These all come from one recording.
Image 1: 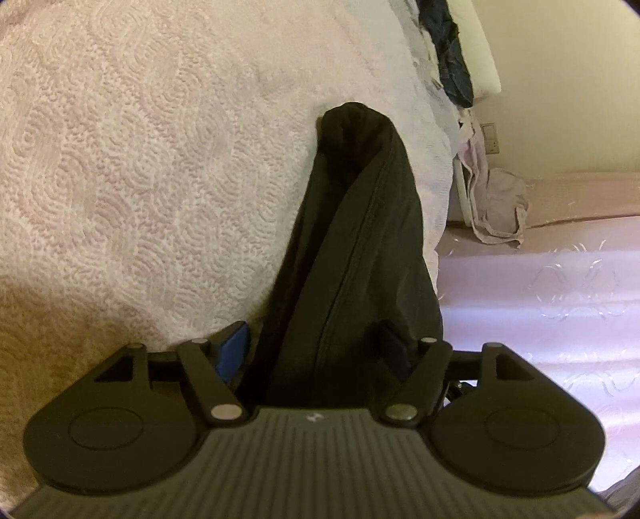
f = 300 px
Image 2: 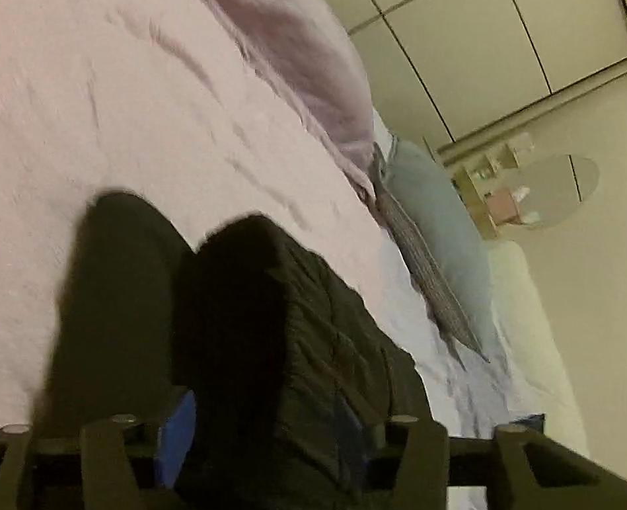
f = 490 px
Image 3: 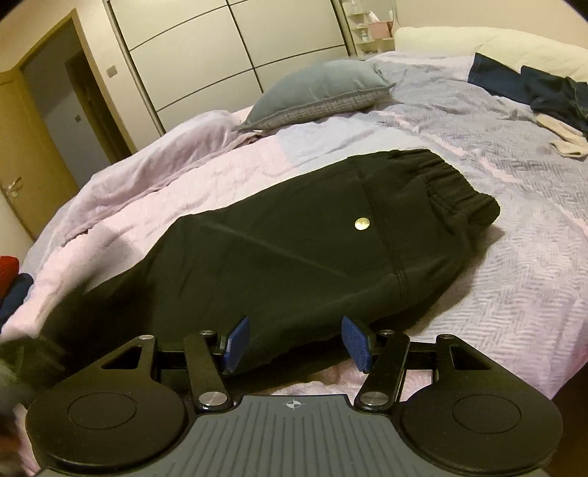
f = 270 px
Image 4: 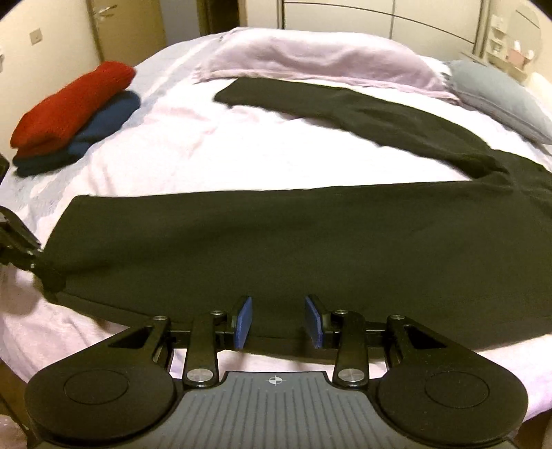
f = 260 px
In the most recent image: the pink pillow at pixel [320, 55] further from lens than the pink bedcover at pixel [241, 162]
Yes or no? yes
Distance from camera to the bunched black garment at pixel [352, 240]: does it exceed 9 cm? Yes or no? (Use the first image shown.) yes
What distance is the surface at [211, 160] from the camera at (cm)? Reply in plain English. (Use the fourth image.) I'd say 33.3 cm.
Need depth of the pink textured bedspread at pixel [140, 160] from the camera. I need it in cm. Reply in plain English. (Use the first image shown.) Somewhere near 10.0 cm.
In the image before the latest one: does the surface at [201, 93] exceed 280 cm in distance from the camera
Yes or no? no
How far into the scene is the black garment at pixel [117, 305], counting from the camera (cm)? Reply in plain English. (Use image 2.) The camera is 19.7 cm from the black garment at pixel [117, 305].
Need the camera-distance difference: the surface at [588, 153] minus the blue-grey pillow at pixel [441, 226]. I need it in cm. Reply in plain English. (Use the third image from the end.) My estimate is 101.5 cm.
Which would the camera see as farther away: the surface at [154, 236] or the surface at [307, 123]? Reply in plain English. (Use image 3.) That would be the surface at [307, 123].
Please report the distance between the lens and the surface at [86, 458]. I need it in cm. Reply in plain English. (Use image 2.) Looks like 7.8 cm.
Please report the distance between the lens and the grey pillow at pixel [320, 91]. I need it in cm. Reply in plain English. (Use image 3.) Estimated at 53.5 cm.
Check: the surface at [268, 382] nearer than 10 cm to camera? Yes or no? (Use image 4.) yes
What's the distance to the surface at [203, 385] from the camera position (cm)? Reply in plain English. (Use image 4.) Around 5.4 cm.
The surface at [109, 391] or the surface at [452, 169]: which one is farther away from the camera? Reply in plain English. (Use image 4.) My answer is the surface at [452, 169].
